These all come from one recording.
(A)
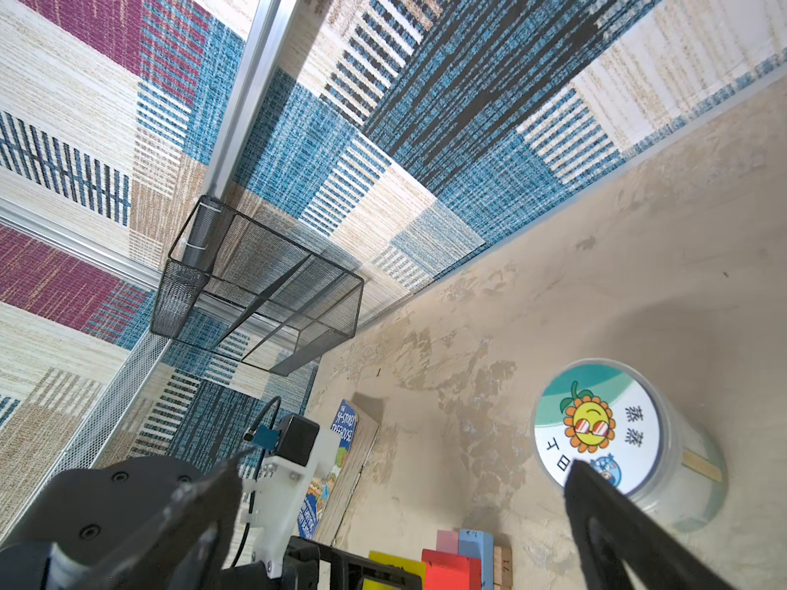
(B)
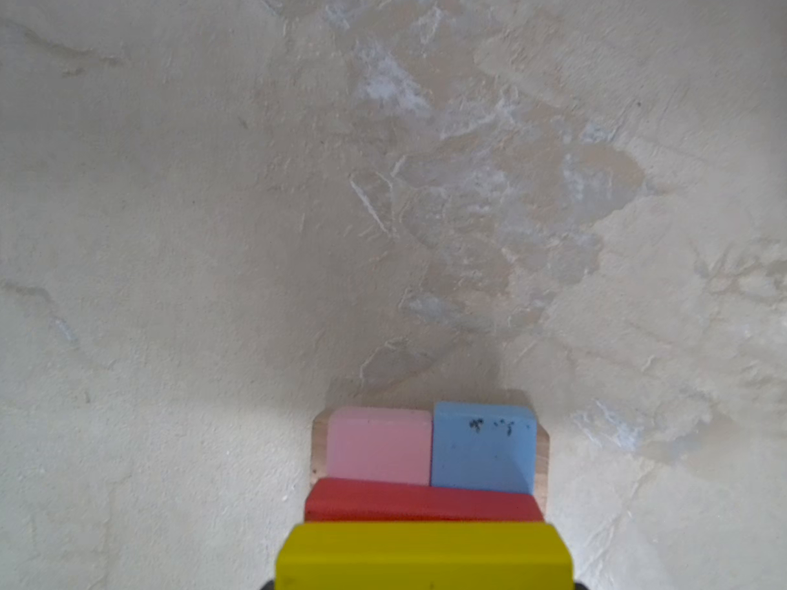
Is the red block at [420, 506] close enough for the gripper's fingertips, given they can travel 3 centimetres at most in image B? yes
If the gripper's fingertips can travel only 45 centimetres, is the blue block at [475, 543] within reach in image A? yes
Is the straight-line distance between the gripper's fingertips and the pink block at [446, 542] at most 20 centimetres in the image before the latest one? no
